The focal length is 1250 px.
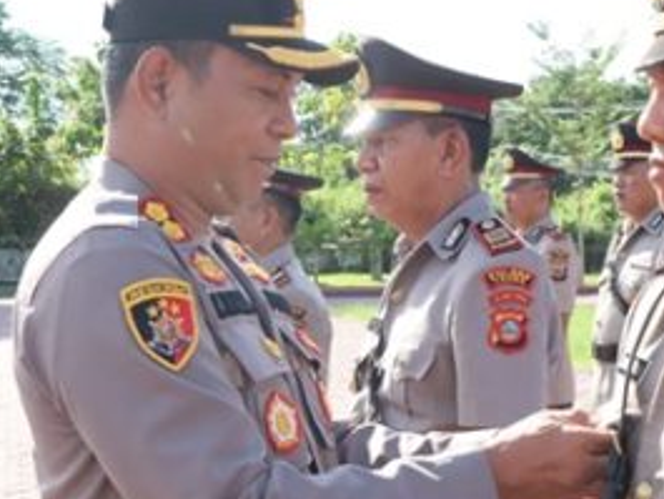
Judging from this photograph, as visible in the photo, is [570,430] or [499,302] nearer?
[570,430]

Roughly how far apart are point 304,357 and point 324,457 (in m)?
0.20

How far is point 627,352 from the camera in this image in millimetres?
2235

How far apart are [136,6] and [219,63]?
175 millimetres

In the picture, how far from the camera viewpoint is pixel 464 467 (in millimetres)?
1941

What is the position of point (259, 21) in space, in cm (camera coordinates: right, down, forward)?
(-13, -39, 221)

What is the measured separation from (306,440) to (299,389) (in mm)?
98

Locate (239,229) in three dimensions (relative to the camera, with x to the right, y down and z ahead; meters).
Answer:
(-0.43, -0.09, 5.79)

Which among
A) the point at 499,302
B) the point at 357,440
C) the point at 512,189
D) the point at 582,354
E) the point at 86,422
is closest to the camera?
the point at 86,422

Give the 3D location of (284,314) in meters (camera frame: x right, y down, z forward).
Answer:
(-0.10, 0.13, 2.52)

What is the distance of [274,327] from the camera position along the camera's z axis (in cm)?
226

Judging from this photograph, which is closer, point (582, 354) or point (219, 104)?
point (219, 104)

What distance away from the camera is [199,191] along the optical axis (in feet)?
7.38

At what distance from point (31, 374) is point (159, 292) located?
276mm

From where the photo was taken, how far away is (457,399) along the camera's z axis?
3.38 m

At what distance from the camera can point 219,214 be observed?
2334mm

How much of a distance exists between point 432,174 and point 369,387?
26.0 inches

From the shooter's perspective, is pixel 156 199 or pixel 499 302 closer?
pixel 156 199

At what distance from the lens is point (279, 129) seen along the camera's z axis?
2273 mm

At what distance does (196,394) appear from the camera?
1.87 meters

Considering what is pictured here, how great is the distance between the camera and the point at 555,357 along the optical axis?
11.6ft

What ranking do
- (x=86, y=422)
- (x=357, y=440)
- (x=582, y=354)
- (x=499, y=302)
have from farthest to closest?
(x=582, y=354)
(x=499, y=302)
(x=357, y=440)
(x=86, y=422)

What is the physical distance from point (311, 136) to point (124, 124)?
4122 centimetres
